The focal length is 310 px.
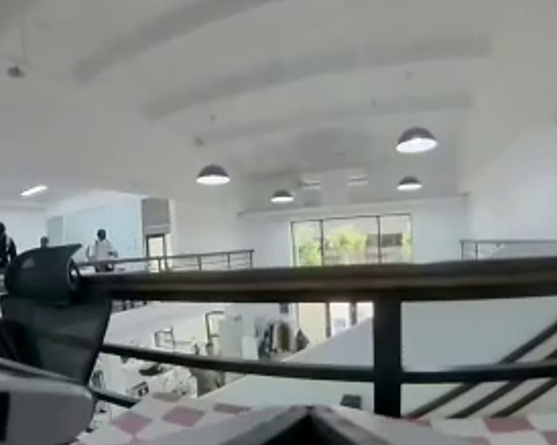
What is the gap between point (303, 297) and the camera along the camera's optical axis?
61.0 cm

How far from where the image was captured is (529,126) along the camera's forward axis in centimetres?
273.6

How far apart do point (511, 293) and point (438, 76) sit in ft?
15.328

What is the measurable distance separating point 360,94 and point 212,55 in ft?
7.660

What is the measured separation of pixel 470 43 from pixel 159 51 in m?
3.974

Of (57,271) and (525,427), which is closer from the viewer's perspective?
(525,427)

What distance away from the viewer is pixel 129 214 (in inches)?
227.09

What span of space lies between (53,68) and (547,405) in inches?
238.63

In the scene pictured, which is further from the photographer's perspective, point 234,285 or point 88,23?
point 88,23

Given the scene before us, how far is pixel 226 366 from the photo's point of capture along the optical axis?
0.693m

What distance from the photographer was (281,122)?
18.170 ft

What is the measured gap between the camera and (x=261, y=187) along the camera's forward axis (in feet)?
22.736

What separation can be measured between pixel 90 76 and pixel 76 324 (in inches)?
173.34

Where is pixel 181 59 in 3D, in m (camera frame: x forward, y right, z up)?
(3.803, -1.291, 2.141)

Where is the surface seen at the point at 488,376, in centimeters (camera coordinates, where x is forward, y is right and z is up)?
(47.6, 41.3, -30.3)

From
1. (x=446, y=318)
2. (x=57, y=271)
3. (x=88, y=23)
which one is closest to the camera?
(x=57, y=271)

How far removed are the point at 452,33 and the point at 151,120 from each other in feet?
16.174

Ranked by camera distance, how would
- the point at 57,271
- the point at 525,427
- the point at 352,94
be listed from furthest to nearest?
the point at 352,94
the point at 57,271
the point at 525,427

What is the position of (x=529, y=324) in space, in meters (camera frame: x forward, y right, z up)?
(1.497, 1.580, -0.624)

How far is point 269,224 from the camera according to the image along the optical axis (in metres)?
7.000

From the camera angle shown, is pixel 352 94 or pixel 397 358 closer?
pixel 397 358

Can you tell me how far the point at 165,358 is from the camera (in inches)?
30.19

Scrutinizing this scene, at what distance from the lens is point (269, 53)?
378.6 cm
